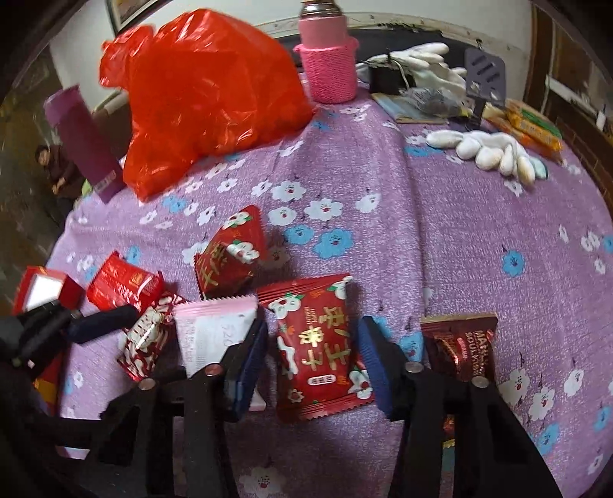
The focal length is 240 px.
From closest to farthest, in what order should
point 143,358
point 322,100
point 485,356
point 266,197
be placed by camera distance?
point 485,356
point 143,358
point 266,197
point 322,100

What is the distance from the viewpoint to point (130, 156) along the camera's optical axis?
0.629ft

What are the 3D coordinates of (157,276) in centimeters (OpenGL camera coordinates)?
(-11.5, -0.9, -14.8)

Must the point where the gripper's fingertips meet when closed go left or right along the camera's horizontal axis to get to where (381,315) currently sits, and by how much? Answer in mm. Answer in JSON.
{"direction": "right", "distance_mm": 37}

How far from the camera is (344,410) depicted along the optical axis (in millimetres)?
102

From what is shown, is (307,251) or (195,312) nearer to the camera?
(195,312)

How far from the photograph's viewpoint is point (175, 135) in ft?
0.65

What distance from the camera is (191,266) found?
0.541 feet

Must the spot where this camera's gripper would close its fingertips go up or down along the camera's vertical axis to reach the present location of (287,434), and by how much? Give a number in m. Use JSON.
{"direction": "down", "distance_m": 0.052}

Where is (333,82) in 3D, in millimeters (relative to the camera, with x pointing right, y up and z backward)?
(30, 256, -260)

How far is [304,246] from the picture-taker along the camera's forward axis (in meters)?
0.16

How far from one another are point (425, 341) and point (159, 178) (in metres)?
0.30

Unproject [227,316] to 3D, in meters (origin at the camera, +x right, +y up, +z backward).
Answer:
(-0.046, -0.028, -0.120)

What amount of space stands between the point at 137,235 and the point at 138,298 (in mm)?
98

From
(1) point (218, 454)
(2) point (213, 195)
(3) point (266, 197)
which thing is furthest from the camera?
(2) point (213, 195)

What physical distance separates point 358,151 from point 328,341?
0.581 feet

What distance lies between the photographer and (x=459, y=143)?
193 mm

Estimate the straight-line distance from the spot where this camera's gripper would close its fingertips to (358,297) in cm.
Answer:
3.1

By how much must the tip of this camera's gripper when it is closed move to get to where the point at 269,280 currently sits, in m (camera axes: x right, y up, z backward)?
(-0.029, 0.026, -0.019)

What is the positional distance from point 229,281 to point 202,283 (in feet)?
0.06

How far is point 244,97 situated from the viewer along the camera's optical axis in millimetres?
194

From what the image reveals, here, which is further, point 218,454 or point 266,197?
point 266,197

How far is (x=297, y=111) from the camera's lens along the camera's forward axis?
0.23 meters

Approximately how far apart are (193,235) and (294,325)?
0.426 feet

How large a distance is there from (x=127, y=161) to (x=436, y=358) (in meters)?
0.34

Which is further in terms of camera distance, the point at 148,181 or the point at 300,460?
the point at 148,181

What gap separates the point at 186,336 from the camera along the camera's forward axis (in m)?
0.12
